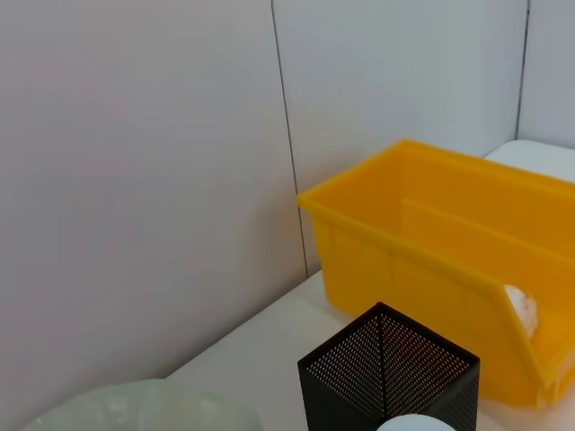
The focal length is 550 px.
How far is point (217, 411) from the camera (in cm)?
36.6
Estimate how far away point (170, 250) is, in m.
0.44
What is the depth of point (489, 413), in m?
0.39
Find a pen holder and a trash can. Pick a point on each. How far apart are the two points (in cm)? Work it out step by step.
Pen holder: at (386, 382), depth ≈ 37.5 cm
Trash can: at (422, 260), depth ≈ 37.1 cm
Gap in the image plane ≈ 8.6 cm
Depth gap = 37.5 − 37.1 = 0.4 cm
Straight-line distance = √(gap in the image plane² + depth gap²) = √(8.6² + 0.4²) = 8.6 cm
